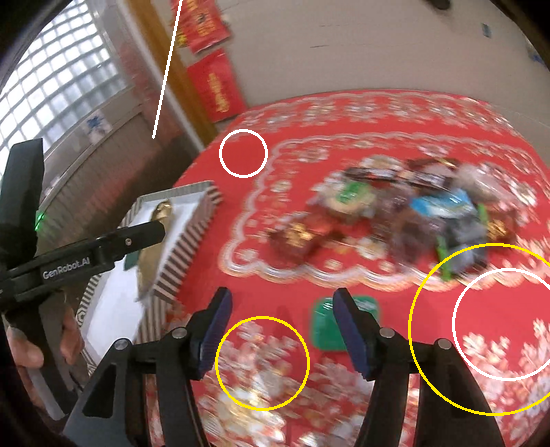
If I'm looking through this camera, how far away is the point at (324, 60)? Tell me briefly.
448 mm or so.
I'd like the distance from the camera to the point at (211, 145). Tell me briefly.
Approximately 503 mm.
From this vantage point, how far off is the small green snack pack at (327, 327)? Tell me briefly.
That's 146 mm.
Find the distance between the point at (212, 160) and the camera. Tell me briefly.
440 mm or so.
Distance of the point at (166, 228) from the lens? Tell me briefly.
Depth: 308 mm.
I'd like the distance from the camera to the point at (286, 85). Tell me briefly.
The camera is 548 mm from the point at (286, 85).
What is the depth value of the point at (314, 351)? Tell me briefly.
Its depth is about 155 mm.
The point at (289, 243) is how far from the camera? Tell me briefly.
199 mm or so.
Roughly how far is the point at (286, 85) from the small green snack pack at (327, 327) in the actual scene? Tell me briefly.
Best guess: 682 mm.
